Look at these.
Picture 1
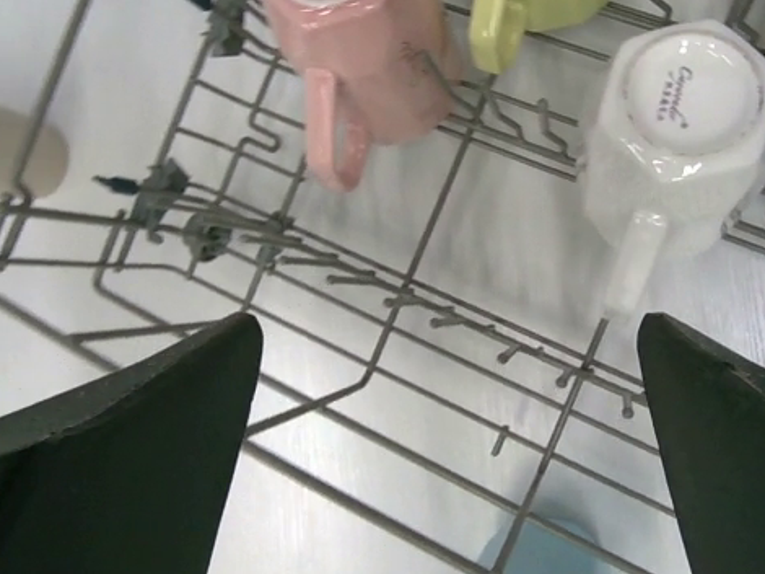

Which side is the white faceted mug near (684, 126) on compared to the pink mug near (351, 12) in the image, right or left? right
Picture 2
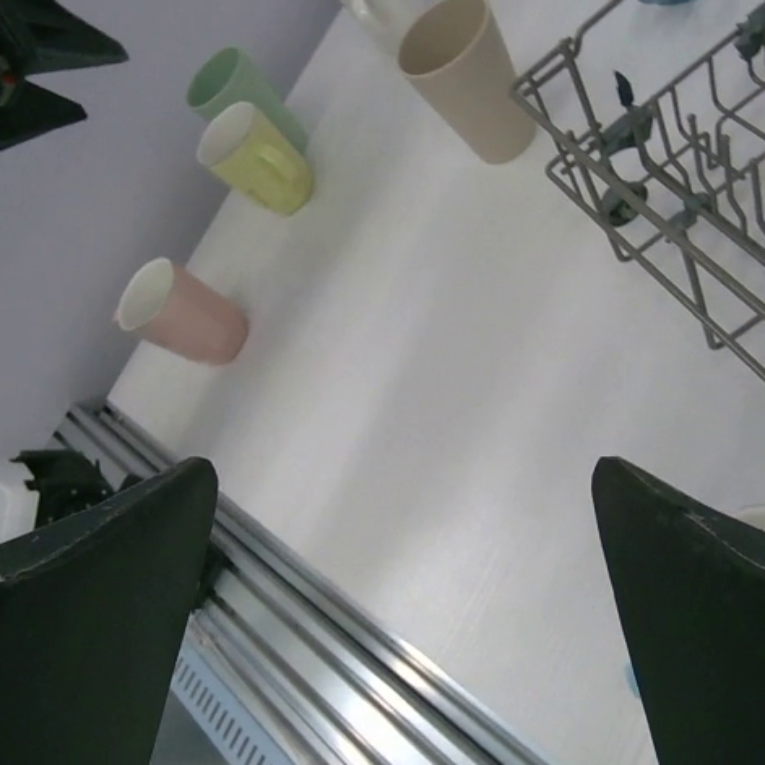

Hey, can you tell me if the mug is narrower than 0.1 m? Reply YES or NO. YES.
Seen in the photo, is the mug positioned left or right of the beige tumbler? left
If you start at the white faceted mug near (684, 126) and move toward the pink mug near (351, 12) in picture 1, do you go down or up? up
